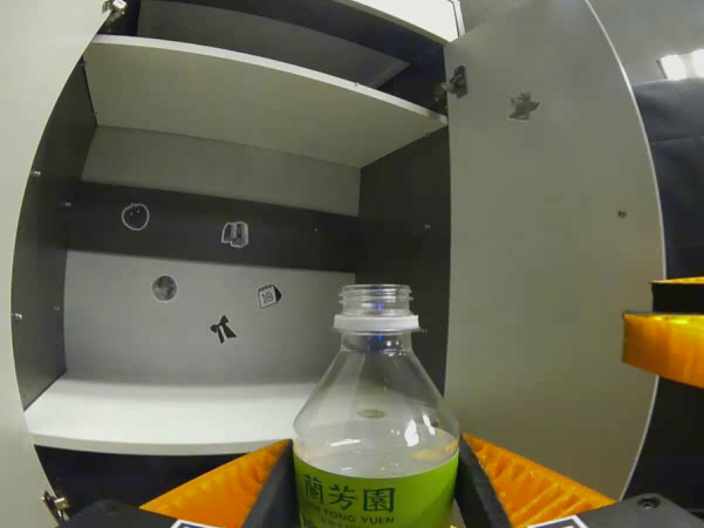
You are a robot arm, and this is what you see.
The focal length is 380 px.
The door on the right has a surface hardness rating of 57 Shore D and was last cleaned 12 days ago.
### I'm trying to figure out if the point at (156, 308) or the point at (619, 283) is closer to the camera. Which? Answer in a sentence.
The point at (156, 308) and the point at (619, 283) differ in depth, and the closer of them is the point at (619, 283).

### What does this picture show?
A clear plastic bottle with a green label is held in front of an open cabinet with empty shelves.

### I'd like the distance from the camera to the point at (236, 251). Roughly is fine. Answer in a sentence.
Measured from the camera, the point at (236, 251) is 24 in away.

### Tell me if the bottle seen at (375, 494) is beyond 2.7 in from the camera.
yes

### Please tell me the depth of the point at (323, 348) as seen from the camera. Roughly is fine. Answer in a sentence.
Looking through the camera, the point at (323, 348) is about 26 in away.

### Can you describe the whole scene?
An open cabinet with pale shelves and dark side panels stands behind an uncapped clear bottle with a green label, which sits between orange gripper fingers. Small stickers are stuck to the back of the cabinet and to the open door on the right. Another orange object with a black top is at the right edge.

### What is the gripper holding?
A clear plastic bottle with a green label

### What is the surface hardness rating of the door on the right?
57 Shore D

